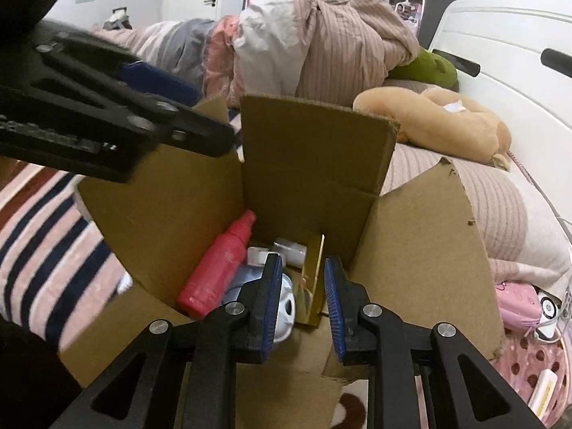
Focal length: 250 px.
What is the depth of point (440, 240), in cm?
12.1
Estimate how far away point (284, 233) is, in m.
0.269
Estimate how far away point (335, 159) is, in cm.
20.0
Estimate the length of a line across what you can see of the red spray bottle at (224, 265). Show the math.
Real size ~ 3.2 cm
Opposite edges: (204, 253), (236, 272)
Size in the image = sqrt((236 - 204)**2 + (272 - 253)**2) = 37 px
